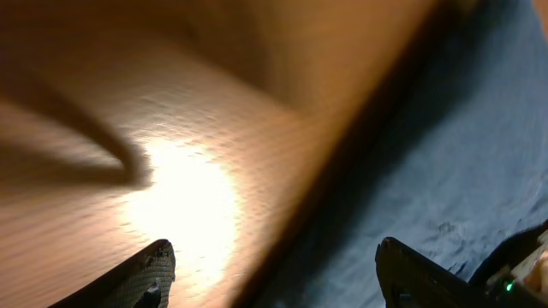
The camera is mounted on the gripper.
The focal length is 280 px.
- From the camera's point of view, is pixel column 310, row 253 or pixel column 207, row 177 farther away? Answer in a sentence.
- I think pixel column 310, row 253.
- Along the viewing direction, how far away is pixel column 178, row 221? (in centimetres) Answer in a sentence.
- Its depth is about 12.6 cm.
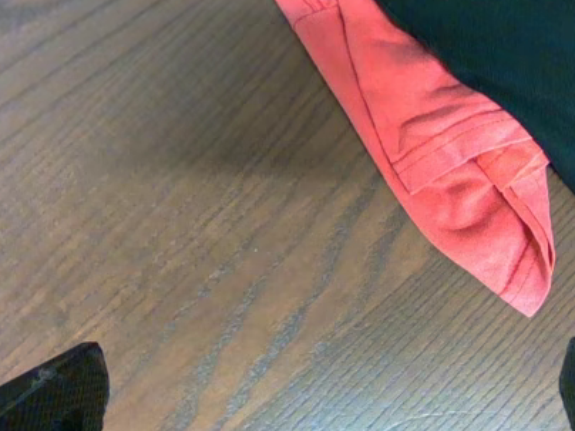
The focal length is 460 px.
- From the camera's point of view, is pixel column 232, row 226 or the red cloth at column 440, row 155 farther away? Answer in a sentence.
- I think pixel column 232, row 226.
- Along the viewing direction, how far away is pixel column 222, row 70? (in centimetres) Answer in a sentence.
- Its depth is about 25.5 cm.
